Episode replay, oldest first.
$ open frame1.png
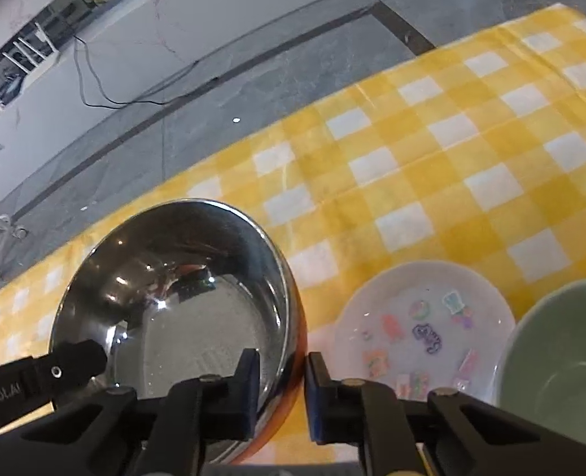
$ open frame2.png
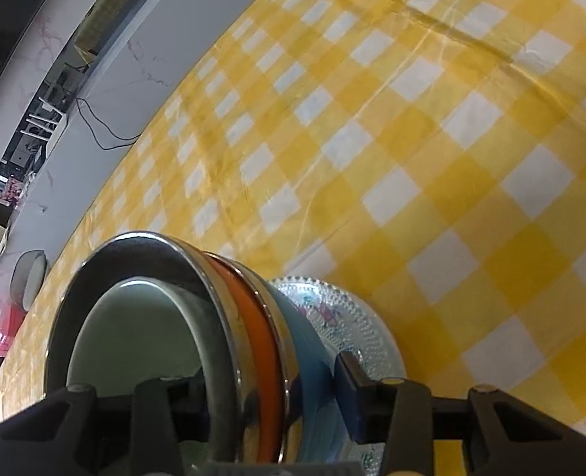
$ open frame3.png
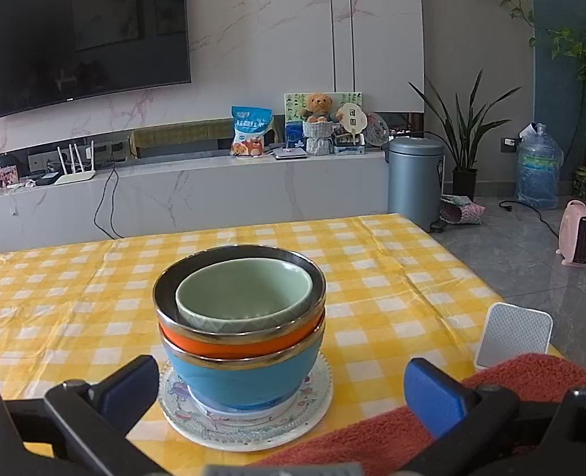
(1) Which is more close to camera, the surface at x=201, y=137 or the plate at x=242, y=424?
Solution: The plate at x=242, y=424.
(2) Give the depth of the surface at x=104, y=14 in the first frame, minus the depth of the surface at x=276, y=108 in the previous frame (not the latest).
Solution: 37.9 inches.
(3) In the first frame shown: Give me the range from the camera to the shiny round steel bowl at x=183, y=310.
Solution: 7.4 inches.
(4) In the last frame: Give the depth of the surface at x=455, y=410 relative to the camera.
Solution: 3.6 inches.
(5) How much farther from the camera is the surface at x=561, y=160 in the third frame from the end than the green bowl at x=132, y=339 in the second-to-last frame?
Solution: 3.2 inches.
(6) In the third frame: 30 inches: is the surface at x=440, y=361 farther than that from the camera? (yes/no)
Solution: No.
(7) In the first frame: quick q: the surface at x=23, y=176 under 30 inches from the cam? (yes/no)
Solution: No.
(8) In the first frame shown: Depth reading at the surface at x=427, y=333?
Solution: 8.3 inches.
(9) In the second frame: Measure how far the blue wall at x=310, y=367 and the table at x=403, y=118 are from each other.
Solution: 7.1 inches.
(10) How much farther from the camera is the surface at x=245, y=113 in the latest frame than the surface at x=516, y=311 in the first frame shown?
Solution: 69.7 inches.
